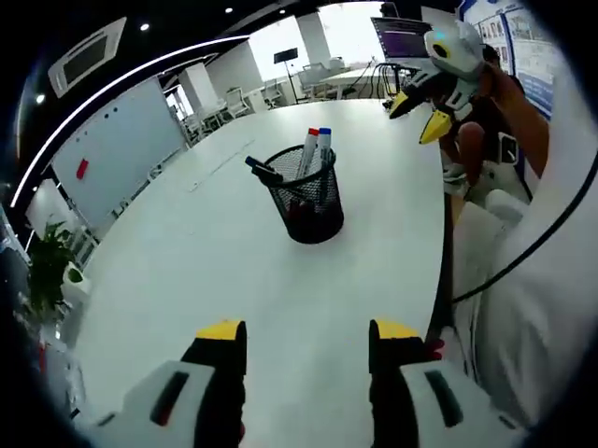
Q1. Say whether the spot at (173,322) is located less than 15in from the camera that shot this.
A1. Yes.

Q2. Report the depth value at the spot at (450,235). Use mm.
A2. 321mm.

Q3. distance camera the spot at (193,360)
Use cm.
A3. 6cm.

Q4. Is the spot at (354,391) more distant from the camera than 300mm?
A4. No.

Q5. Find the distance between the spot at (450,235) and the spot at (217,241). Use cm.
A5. 44cm.

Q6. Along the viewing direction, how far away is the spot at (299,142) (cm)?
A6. 49cm.

